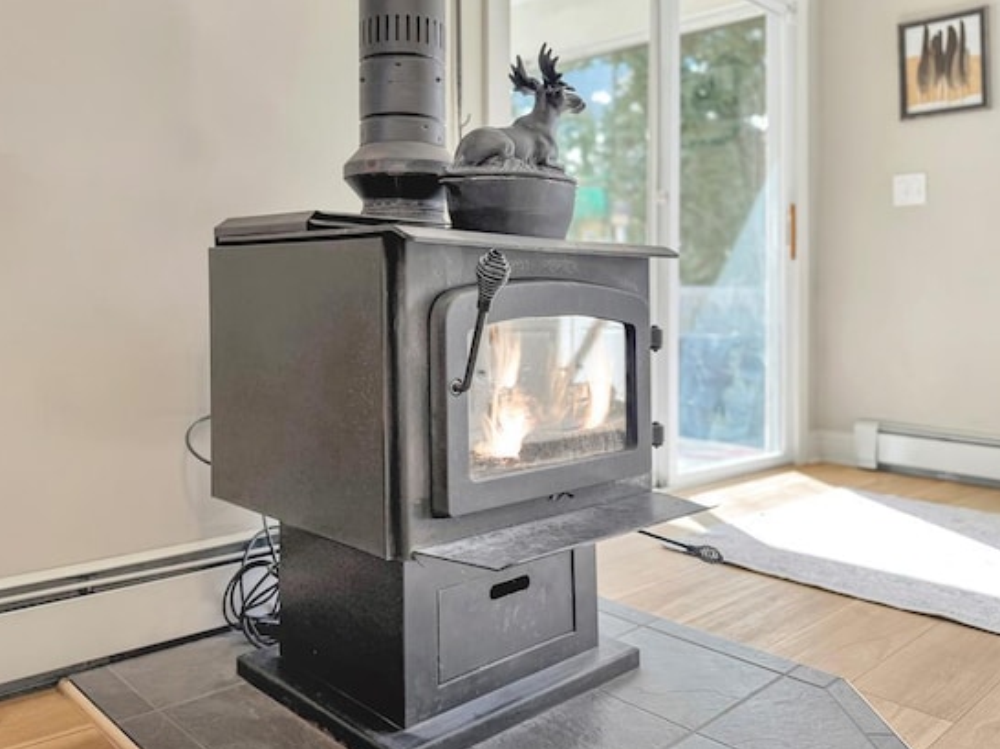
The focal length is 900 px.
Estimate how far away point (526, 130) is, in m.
1.512
